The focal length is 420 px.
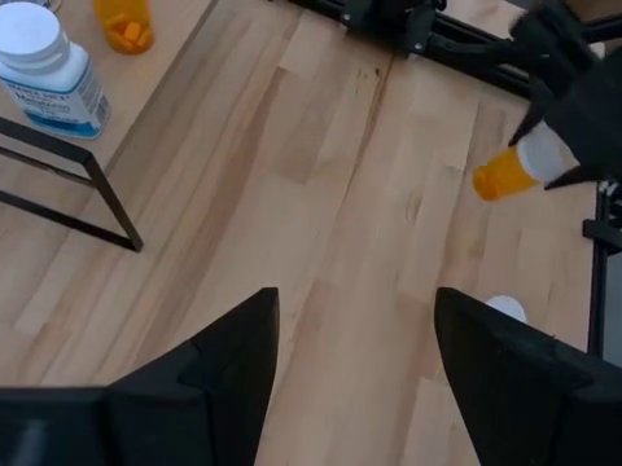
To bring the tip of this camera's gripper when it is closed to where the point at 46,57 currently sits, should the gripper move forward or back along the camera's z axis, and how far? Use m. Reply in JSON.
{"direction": "forward", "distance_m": 0.140}

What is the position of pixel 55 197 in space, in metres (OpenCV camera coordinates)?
(-0.269, -0.037, 0.446)

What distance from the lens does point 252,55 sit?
1.829 feet

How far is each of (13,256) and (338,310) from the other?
0.331 meters

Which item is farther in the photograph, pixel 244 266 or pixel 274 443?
pixel 244 266

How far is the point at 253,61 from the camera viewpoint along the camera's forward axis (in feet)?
1.818

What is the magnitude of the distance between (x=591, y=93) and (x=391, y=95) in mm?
349

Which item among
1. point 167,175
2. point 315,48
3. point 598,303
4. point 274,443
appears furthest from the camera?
point 315,48

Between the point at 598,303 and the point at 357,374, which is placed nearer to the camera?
the point at 357,374

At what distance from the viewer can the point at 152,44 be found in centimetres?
35.4

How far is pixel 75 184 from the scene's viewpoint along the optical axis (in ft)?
1.493

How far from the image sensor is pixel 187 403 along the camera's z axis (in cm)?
5.3

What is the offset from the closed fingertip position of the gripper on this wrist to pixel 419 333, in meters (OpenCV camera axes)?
(0.107, 0.091, 0.352)

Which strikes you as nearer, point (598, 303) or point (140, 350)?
point (140, 350)

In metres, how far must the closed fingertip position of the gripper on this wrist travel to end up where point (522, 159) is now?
0.259

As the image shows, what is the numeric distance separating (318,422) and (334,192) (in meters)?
0.255

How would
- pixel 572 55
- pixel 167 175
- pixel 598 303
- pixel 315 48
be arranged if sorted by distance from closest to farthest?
1. pixel 572 55
2. pixel 167 175
3. pixel 598 303
4. pixel 315 48

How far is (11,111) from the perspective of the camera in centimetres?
31.3

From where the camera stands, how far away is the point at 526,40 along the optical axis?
0.301 metres

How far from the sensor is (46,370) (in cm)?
38.8

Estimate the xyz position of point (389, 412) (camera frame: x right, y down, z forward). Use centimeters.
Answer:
(8.1, 18.5, 42.7)

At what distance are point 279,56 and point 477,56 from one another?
279 mm

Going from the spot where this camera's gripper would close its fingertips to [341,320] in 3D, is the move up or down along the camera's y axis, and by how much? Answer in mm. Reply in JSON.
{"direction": "down", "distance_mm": 74}

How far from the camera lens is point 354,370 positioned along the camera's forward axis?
435 millimetres

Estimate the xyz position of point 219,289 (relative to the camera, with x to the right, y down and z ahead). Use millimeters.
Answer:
(-95, 59, 442)

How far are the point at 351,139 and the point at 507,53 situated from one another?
251 mm

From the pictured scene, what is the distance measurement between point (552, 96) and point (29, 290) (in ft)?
1.615
